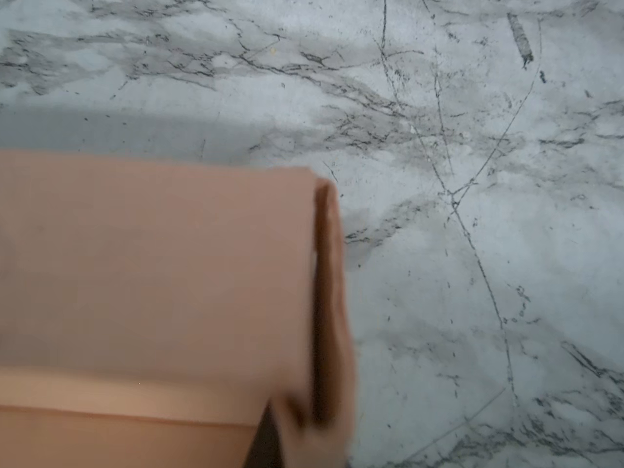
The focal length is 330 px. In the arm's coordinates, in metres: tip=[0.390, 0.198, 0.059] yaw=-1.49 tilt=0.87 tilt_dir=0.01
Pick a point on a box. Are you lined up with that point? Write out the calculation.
Box: at (37, 430)
Spot straight below the gripper: (286, 400)
Gap right in the image ≈ -0.092 m
Gap up in the image ≈ -0.008 m
Image right, in the arm's axes = (cos(yaw), sin(yaw)) = (cos(-1.49), sin(-1.49)) = (0.081, -0.997)
Image up, in the arm's axes = (-sin(yaw), cos(yaw)) = (0.997, 0.081)
Move = gap right · image right + gap up · image up = -0.092 · (0.081, -0.997) + (-0.008) · (0.997, 0.081) = (-0.015, 0.091) m
Target = tip + move = (0.390, 0.198) + (-0.015, 0.091) = (0.375, 0.289) m
Distance to move = √((-0.015)² + 0.091²) = 0.092 m
Lined up (within 0.02 m)? 0.092 ≥ 0.02, so no
